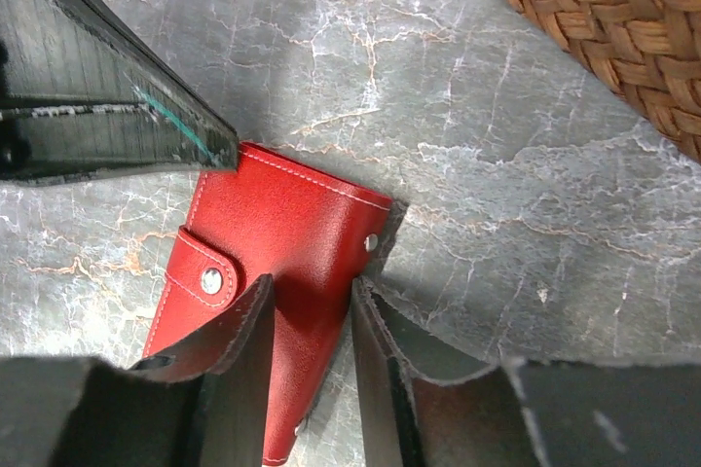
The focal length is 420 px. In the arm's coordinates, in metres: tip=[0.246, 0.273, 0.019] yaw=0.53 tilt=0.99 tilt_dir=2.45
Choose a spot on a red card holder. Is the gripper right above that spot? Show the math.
Red card holder: pixel (283, 221)
Spot straight below the gripper: (312, 282)
Error right in the image ~ -0.009 m
Error up in the image ~ 0.022 m
Image right, in the arm's axes = (cos(yaw), sin(yaw)) = (cos(0.53), sin(0.53)) = (0.863, 0.506)
Image up, in the arm's axes = (-sin(yaw), cos(yaw)) = (-0.506, 0.863)
Move = error right * image right + error up * image up = -0.009 * (0.863, 0.506) + 0.022 * (-0.506, 0.863) = (-0.019, 0.014) m
New position = tip + move = (0.246, 0.273) + (-0.019, 0.014) = (0.227, 0.287) m
Length of the move = sqrt((-0.019)**2 + 0.014**2) = 0.024 m
Lined up (within 0.02 m)? 0.024 >= 0.02, so no
